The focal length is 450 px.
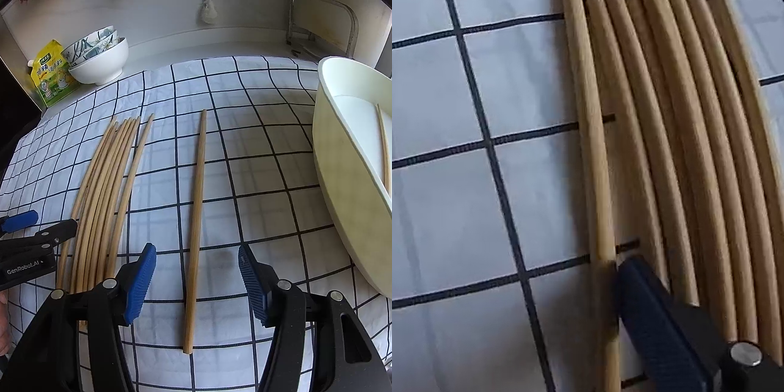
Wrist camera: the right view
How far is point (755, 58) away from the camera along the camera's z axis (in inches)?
6.34

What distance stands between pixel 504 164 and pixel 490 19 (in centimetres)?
5.0

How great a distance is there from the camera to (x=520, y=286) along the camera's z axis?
0.121m

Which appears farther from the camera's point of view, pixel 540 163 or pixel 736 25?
pixel 736 25

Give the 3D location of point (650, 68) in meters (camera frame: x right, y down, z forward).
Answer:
(0.021, -0.041, 0.143)

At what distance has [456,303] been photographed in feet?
0.380

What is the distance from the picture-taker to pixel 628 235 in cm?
13.1

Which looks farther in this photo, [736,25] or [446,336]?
[736,25]

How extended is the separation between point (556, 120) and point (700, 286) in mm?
67

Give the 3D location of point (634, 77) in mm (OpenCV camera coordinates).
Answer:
(16, -37, 140)

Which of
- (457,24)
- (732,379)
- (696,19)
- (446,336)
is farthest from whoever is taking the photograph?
(696,19)

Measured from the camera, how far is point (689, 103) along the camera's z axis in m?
0.136

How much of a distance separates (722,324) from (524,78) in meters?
0.096

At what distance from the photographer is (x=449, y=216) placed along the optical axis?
120 millimetres

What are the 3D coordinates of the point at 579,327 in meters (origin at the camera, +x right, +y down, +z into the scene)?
(-0.001, 0.037, 0.123)

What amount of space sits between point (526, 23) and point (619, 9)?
1.29 inches

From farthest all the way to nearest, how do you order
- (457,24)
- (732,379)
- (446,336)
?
1. (457,24)
2. (446,336)
3. (732,379)

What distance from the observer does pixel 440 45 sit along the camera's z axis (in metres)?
0.130

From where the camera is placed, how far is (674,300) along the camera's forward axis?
103mm

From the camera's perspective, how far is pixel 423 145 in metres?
0.122

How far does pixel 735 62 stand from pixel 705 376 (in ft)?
0.378

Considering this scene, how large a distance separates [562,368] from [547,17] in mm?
110

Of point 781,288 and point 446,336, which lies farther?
point 781,288
